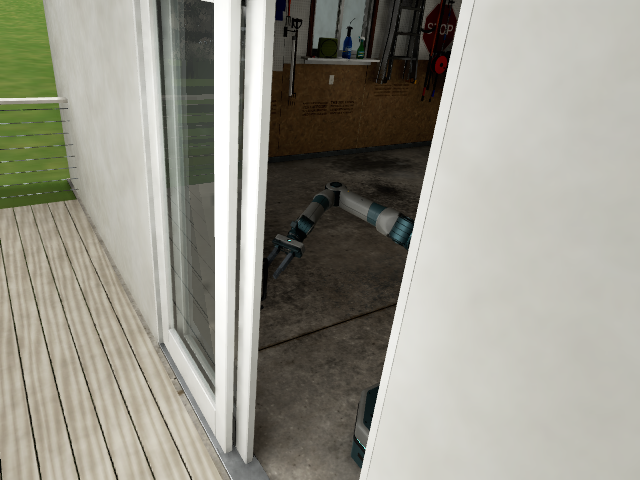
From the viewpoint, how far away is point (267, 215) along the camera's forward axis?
15.398ft

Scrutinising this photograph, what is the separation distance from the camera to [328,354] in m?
2.95

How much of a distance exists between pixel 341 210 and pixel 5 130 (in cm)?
481.0

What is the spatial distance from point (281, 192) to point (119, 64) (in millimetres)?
2974

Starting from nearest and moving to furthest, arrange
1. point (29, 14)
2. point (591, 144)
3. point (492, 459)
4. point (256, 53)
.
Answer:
point (591, 144) → point (492, 459) → point (256, 53) → point (29, 14)

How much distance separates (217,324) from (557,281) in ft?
5.04

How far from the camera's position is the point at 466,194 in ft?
2.43

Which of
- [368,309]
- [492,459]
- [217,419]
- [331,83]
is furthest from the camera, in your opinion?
[331,83]

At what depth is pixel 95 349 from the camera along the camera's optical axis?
2.78m

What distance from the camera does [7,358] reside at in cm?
265.0

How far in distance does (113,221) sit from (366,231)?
2309 mm

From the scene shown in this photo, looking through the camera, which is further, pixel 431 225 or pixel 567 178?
pixel 431 225

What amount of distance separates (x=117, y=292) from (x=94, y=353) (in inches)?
25.01

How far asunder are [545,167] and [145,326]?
286.0 centimetres

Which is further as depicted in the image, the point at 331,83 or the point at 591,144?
the point at 331,83

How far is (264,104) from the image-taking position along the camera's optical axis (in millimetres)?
1423

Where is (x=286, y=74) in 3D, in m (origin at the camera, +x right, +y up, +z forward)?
(-0.413, 2.039, 5.738)

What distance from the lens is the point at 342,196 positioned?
2132mm

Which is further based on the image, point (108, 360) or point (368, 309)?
point (368, 309)

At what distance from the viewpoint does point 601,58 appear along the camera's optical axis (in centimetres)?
54.5

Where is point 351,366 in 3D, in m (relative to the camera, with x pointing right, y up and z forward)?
(0.194, -0.781, 2.876)

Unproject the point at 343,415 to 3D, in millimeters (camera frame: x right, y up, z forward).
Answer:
(128, -953, 2530)

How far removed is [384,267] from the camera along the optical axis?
400.1 centimetres
